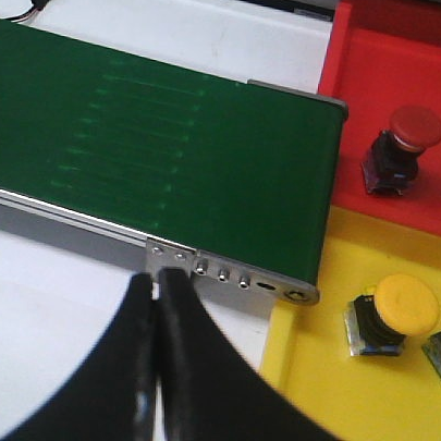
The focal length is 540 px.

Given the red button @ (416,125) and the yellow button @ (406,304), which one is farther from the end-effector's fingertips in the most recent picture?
the red button
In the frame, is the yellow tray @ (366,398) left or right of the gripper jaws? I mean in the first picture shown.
right
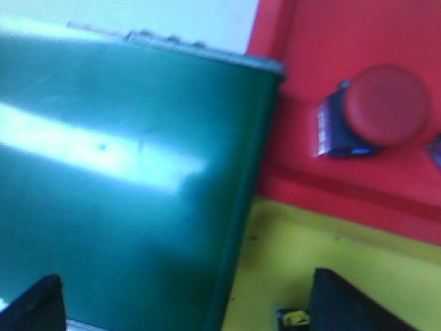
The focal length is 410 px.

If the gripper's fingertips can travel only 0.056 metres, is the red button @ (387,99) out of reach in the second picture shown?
yes
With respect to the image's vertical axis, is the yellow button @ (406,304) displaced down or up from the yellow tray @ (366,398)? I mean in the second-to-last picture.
up
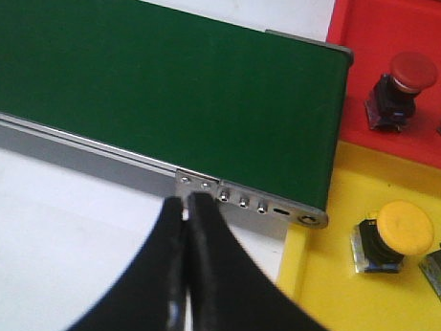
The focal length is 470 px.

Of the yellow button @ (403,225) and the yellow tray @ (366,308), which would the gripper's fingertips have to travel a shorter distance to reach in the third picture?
the yellow button
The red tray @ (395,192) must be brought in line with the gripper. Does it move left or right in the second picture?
left
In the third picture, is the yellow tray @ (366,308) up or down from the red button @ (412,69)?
down
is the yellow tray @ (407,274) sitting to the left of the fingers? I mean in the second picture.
no
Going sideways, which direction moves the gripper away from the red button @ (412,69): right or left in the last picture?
left
